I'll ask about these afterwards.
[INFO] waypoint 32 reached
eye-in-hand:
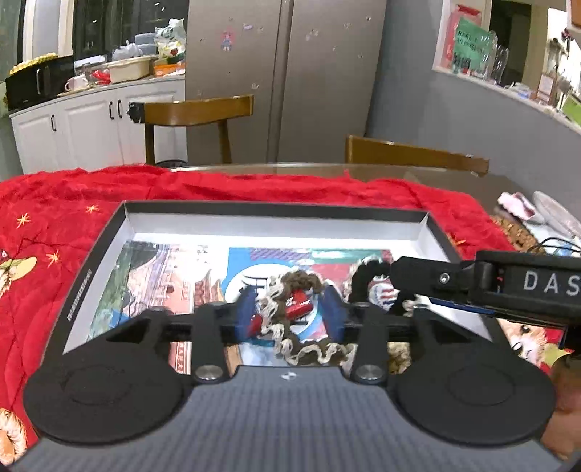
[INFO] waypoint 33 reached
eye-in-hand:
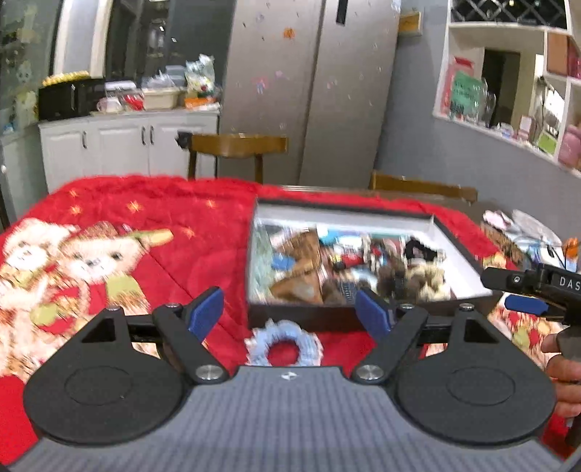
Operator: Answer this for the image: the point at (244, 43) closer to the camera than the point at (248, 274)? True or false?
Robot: false
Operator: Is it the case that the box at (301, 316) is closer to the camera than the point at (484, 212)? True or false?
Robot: true
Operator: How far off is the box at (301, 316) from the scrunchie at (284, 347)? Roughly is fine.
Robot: Roughly 33 millimetres in a straight line.
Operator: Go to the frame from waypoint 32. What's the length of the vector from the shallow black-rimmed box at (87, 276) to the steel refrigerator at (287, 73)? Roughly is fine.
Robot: About 1194 millimetres, straight-line.
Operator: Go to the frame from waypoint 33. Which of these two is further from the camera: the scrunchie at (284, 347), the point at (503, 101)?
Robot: The point at (503, 101), I'd say.
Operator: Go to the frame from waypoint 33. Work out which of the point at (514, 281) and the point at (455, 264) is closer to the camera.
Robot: The point at (514, 281).
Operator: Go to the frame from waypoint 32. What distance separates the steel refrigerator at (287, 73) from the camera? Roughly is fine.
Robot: Roughly 1092 millimetres.
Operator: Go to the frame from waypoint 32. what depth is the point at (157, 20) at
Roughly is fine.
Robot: Its depth is about 1290 millimetres.
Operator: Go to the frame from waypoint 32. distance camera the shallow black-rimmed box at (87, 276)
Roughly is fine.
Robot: That's 169 millimetres.
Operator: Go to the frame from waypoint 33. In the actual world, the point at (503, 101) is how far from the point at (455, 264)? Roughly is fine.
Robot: Straight line: 1291 millimetres.
